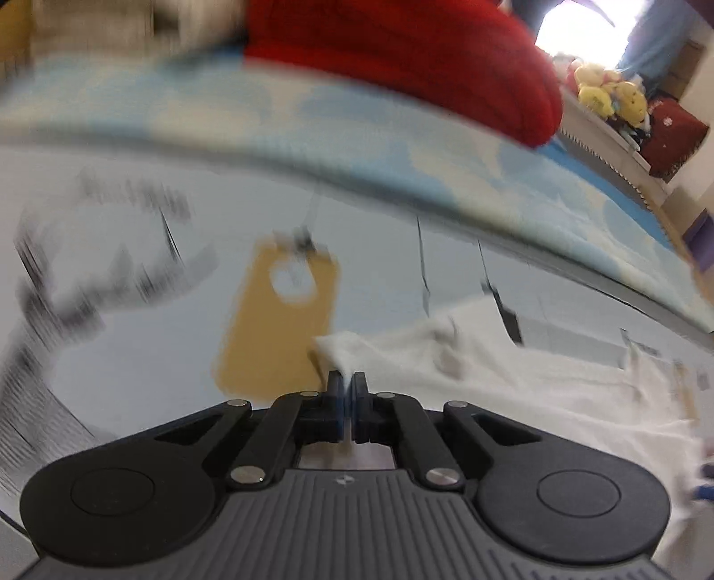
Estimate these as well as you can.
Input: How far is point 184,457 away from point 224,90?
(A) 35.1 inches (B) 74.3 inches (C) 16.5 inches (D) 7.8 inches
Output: C
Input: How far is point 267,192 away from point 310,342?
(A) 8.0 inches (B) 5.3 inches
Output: B
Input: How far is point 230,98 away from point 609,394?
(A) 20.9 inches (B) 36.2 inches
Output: A
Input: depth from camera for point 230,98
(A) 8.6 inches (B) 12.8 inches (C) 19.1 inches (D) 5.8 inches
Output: B
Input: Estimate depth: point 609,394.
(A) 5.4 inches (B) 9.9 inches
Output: B
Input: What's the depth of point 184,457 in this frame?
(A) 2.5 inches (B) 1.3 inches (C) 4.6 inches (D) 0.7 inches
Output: A
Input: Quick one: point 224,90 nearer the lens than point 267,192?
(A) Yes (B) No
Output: B
